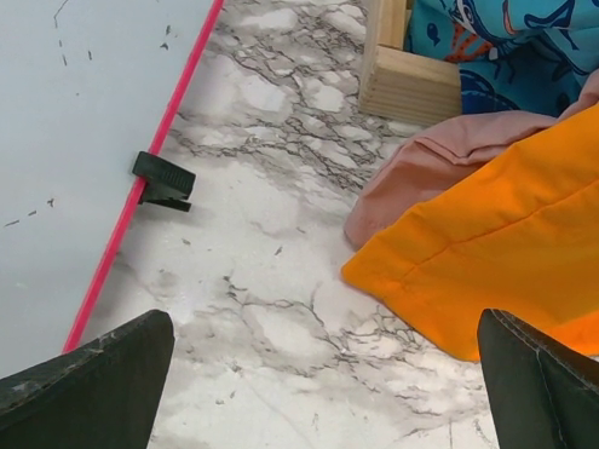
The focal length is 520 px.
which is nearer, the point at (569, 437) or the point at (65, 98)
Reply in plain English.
Pretty sure it's the point at (569, 437).
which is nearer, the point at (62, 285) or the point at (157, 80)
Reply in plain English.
Pretty sure it's the point at (62, 285).
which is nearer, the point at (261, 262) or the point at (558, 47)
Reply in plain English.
Pretty sure it's the point at (558, 47).
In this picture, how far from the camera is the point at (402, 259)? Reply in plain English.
Looks like 29 centimeters.
